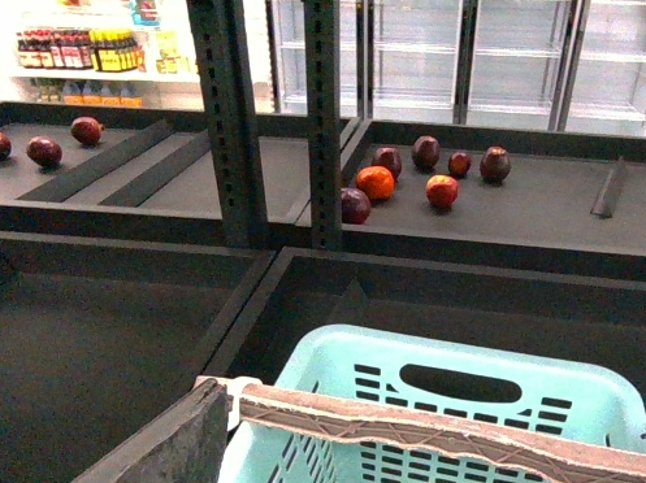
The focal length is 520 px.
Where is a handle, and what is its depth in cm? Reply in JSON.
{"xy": [455, 439], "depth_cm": 25.9}
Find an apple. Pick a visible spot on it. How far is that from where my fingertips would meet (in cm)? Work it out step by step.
Where the fingertips would meet: at (434, 394), depth ≈ 10.2 cm
Apple: at (442, 192), depth ≈ 118.8 cm
Ahead = object depth - fingertip depth = 118.8 - 10.2 = 108.6 cm
Right of the fingertips ≈ 11.3 cm
Down from the fingertips ≈ -23.4 cm
Straight-line distance = √(ahead² + right² + down²) = √(108.6² + 11.3² + (-23.4)²) = 111.7 cm
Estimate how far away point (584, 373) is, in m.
0.422
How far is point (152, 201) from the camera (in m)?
1.216
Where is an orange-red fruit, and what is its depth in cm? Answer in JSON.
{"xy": [374, 182], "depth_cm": 121.2}
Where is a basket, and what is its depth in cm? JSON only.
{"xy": [494, 359], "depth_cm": 43.5}
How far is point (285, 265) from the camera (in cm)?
82.4
